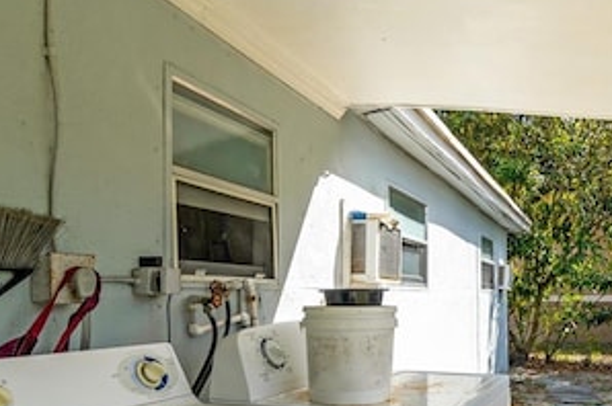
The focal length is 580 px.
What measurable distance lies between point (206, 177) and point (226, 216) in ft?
0.72

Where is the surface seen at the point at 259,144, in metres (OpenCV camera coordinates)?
(-0.19, -0.25, 2.79)

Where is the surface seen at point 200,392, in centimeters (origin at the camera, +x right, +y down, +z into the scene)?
(-37, 68, 209)

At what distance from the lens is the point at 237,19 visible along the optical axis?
2.45 meters

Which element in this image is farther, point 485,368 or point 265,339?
point 485,368

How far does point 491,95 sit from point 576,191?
7668mm

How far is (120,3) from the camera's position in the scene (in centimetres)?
200

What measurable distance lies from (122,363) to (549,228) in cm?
961

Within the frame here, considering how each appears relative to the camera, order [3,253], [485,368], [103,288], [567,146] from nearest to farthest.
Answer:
[3,253] → [103,288] → [485,368] → [567,146]

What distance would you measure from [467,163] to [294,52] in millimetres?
3024

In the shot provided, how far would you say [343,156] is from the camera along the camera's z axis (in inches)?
143

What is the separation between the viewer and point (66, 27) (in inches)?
71.4

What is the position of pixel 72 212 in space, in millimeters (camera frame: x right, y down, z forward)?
(-639, 39, 1769)

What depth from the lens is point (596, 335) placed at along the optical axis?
37.7 ft

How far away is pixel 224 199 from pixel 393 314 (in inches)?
40.4

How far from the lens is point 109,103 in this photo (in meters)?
1.93

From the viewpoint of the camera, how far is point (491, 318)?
27.8ft

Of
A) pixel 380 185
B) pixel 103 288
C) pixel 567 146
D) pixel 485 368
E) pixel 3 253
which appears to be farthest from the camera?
pixel 567 146

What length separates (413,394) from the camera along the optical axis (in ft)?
5.78

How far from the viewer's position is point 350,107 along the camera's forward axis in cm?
355

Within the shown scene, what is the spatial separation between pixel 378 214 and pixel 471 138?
6.92 metres

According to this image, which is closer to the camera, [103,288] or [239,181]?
[103,288]

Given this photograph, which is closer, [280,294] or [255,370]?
[255,370]
